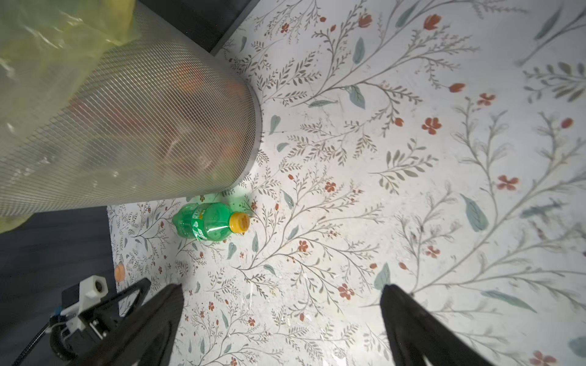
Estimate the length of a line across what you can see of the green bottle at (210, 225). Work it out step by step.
True size ≈ 5.7 cm
Endpoints: (210, 203), (210, 240)
Size in pixels = 240 - 203 = 37 px
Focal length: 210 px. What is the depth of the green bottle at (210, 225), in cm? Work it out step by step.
Depth = focal length * true size / size in pixels = 210 * 5.7 / 37 = 32.4 cm
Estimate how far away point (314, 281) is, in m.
0.285
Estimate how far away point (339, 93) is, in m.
0.275
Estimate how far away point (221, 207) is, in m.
0.334
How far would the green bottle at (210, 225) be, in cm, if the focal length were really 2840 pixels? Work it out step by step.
Depth = focal length * true size / size in pixels = 2840 * 5.7 / 37 = 437.5 cm
